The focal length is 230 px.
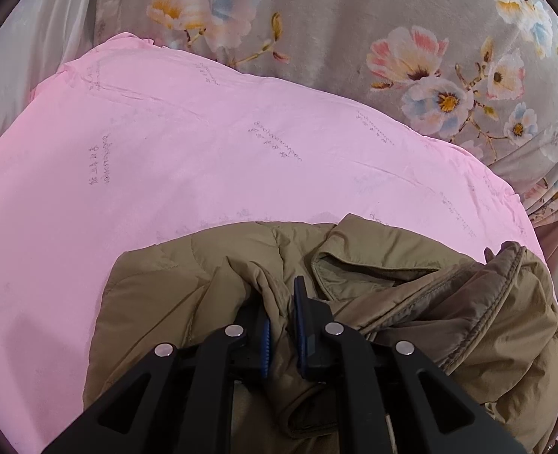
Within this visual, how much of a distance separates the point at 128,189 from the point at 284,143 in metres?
0.206

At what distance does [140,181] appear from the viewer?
18.2cm

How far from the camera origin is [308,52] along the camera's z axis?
15.56 inches

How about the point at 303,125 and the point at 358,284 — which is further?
the point at 303,125

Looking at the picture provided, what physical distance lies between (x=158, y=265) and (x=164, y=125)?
0.193 m

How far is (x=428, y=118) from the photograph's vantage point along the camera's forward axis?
475 millimetres

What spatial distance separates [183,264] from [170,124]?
197mm

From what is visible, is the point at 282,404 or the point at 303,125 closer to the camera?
the point at 282,404

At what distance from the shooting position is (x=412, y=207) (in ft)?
0.941

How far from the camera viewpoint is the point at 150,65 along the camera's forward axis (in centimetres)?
28.2

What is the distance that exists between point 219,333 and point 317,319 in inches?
1.53

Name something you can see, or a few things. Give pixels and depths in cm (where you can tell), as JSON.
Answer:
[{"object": "tan padded jacket", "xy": [414, 320]}, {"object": "grey floral bedspread", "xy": [357, 30]}, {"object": "pink printed sheet", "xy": [170, 162], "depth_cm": 20.9}]

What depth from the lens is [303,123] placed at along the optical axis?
34.6 centimetres

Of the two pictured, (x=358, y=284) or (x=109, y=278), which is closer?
(x=109, y=278)

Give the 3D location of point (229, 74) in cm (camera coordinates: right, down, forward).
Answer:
(-10.2, -31.1, 39.0)

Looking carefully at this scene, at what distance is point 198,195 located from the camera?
195mm

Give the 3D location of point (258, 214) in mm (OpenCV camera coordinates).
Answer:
(-18, -12, 208)

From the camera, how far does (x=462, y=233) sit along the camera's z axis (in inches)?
11.30
